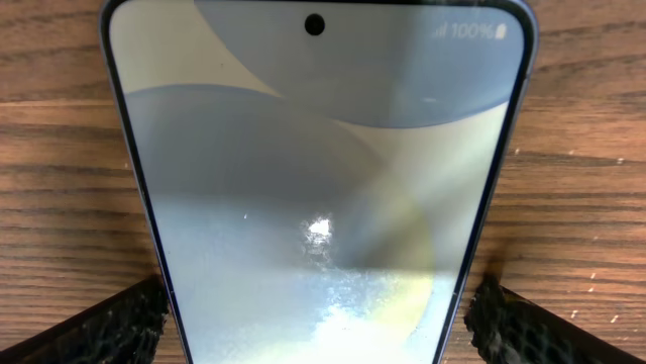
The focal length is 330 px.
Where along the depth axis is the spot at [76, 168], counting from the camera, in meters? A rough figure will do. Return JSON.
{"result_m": 0.08}
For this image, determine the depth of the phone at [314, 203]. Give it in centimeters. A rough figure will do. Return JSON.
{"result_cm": 8}
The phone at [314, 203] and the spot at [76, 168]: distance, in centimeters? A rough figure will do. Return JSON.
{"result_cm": 6}
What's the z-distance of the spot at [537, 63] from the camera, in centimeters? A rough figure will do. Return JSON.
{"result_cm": 6}
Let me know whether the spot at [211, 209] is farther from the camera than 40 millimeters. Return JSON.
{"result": true}
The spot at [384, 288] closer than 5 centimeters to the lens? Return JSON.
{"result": false}
